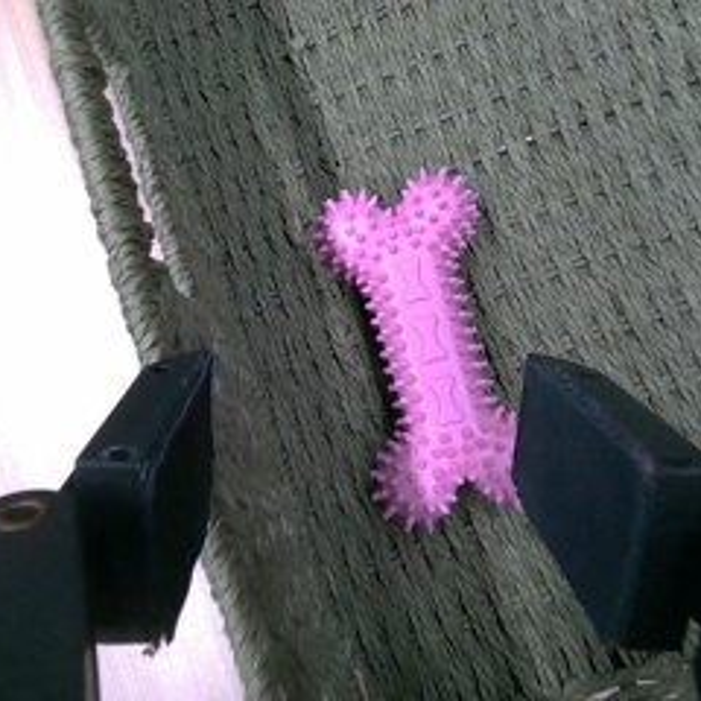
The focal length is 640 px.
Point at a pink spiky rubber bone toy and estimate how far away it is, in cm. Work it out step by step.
Pixel: (424, 354)
Opposite edges: (394, 206), (458, 491)
Size in pixels = sqrt((458 - 394)^2 + (491 - 206)^2) = 292 px
Real size ≈ 9.5 cm
Distance from the camera = focal length * real size / size in pixels = 640 * 9.5 / 292 = 20.8 cm
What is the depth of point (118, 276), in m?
0.129
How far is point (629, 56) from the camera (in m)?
0.238
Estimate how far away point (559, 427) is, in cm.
8.9
